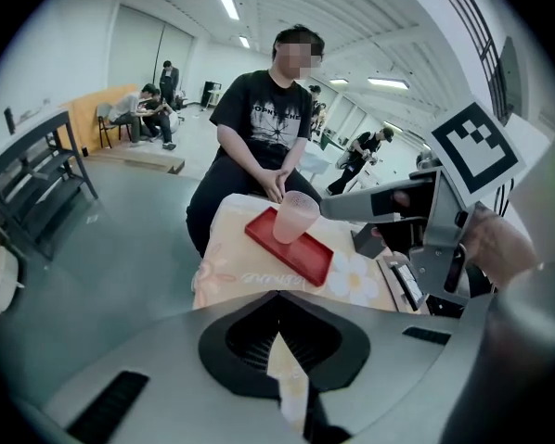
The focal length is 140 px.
estimated 3D distance, the spot at pixel (x=217, y=164) to the spot at pixel (x=258, y=227) (inches)	16
the spot at pixel (x=338, y=110) depth beyond the spot at pixel (x=394, y=187) (inches)	177
more remote of the spot at pixel (x=172, y=133) and the spot at pixel (x=264, y=191)	spot at pixel (x=172, y=133)
farther one between the spot at pixel (x=217, y=164) and the spot at pixel (x=258, y=227)	spot at pixel (x=217, y=164)
the spot at pixel (x=338, y=110) distance from the spot at pixel (x=276, y=171) (inches)	252
